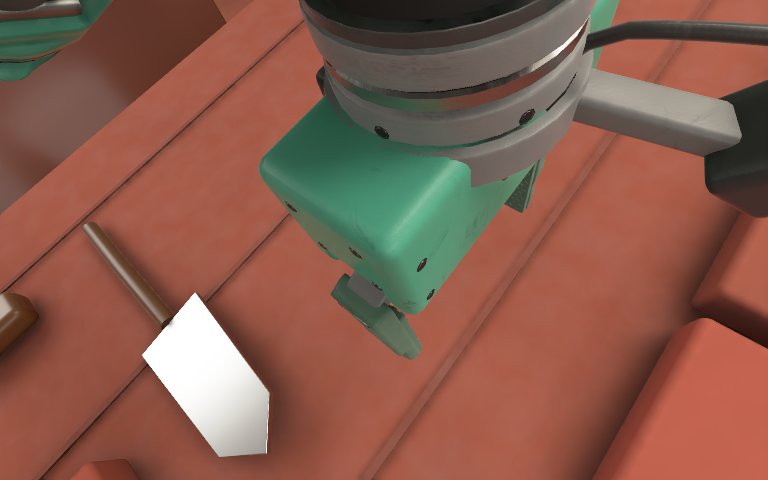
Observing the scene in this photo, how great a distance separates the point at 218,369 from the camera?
425 mm

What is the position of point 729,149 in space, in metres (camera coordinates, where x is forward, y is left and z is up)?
(0.082, -0.076, 0.020)

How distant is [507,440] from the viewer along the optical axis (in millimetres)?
363

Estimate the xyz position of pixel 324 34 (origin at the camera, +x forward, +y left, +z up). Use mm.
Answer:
(72, 12, 40)

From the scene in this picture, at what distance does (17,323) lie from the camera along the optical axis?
0.517m

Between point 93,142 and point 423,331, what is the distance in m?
0.713

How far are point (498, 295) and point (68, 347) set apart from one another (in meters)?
0.575

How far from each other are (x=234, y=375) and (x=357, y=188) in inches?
15.78

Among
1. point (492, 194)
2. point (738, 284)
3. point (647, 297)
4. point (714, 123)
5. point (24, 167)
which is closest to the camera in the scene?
point (714, 123)

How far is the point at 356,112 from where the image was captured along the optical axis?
0.288 feet

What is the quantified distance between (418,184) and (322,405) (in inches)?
15.35

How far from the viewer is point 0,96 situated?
1.372m

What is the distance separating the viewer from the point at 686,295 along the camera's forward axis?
1.272 ft

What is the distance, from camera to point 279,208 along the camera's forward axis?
54.5 cm

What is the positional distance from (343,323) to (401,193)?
38.6 centimetres

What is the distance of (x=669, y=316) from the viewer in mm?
382

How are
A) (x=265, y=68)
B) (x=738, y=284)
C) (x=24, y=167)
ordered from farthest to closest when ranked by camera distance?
(x=24, y=167)
(x=265, y=68)
(x=738, y=284)

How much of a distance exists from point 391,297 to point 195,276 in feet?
1.608

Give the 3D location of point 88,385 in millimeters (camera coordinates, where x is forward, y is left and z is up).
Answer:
(480, 379, -187)

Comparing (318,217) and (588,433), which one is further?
(588,433)

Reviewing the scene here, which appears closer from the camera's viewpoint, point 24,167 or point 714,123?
point 714,123

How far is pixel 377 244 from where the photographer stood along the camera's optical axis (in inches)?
3.11

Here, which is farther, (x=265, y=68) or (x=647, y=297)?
(x=265, y=68)
